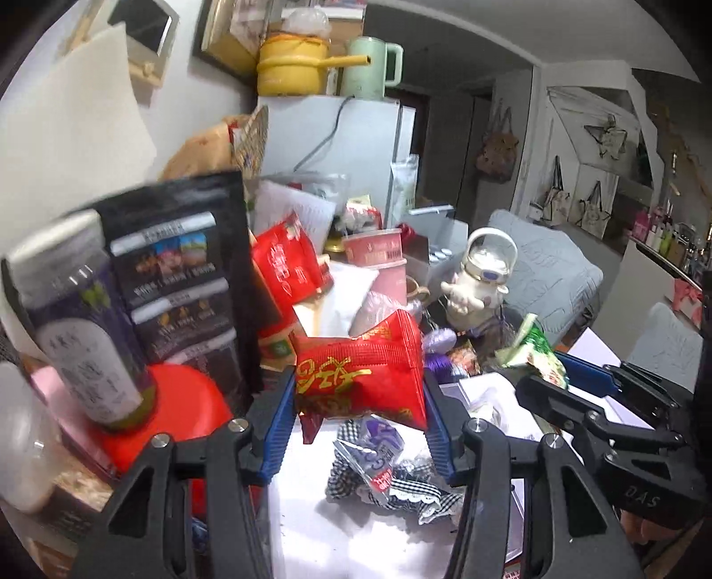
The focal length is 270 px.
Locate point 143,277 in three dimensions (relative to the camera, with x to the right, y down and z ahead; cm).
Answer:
(-15.6, -1.8, 15.7)

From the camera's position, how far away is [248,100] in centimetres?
75.0

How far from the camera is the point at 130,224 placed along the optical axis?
140 millimetres

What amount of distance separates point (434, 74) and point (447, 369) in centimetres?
325.3

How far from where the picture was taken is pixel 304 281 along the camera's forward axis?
0.35m

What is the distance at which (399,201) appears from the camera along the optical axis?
0.52m

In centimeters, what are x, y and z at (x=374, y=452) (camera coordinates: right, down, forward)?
(1.6, 12.5, 20.0)

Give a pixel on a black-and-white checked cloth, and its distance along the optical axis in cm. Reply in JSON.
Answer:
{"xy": [401, 490], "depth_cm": 19.8}

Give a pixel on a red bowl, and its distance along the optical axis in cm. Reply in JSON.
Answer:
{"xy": [187, 401], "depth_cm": 14.3}

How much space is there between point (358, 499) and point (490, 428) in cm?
22.7

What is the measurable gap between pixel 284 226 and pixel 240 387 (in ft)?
0.82

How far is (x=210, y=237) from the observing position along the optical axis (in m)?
0.19

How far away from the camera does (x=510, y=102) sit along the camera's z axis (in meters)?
1.48

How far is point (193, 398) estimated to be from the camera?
0.480 feet

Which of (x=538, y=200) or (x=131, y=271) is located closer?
(x=131, y=271)

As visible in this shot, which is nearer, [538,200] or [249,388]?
[249,388]

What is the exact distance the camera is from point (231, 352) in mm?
234

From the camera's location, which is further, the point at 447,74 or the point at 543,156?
the point at 447,74

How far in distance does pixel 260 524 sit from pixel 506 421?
28.2cm
